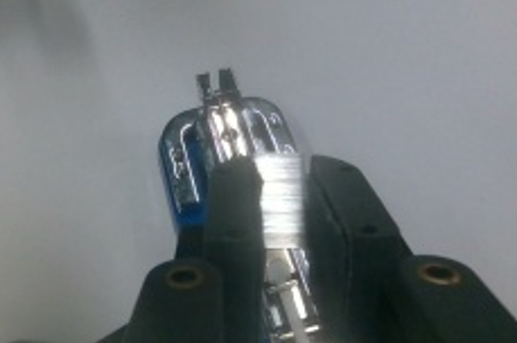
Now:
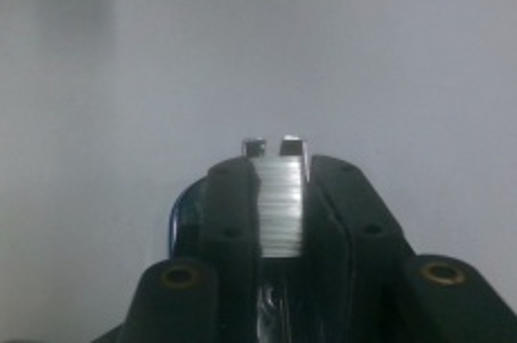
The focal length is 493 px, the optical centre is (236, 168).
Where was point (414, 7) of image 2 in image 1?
[293, 0]
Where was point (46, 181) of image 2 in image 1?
[67, 150]
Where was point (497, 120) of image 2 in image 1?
[359, 56]
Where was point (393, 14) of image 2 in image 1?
[280, 7]
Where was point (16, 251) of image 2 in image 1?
[58, 194]
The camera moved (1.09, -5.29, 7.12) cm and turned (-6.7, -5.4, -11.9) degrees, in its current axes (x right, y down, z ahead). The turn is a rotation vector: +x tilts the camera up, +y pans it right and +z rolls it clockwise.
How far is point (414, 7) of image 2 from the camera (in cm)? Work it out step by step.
In image 1: (293, 0)
Lens distortion: small
With the camera's turn undone = (293, 0) rotated by (6.7, 5.4, 11.9) degrees = (387, -49)
Parallax in y = -49 − 7 = -56 px
Pixels from centre = -49 − 168 = -217 px
Depth = (focal length × move down − pixels from centre × move ahead) / parallax = (493 × (-5.29) − (-217) × 7.12) / (-56) = (-2607.97 − (-1545.04)) / (-56) = -1062.93 / (-56) = 19.0 cm
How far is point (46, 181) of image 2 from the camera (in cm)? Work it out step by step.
In image 1: (67, 150)
Lens distortion: small
With the camera's turn undone = (67, 150) rotated by (6.7, 5.4, 11.9) degrees = (128, 64)
Parallax in y = 64 − 181 = -117 px
Pixels from centre = 64 − 168 = -104 px
Depth = (focal length × move down − pixels from centre × move ahead) / parallax = (493 × (-5.29) − (-104) × 7.12) / (-117) = (-2607.97 − (-740.48)) / (-117) = -1867.49 / (-117) = 16.0 cm
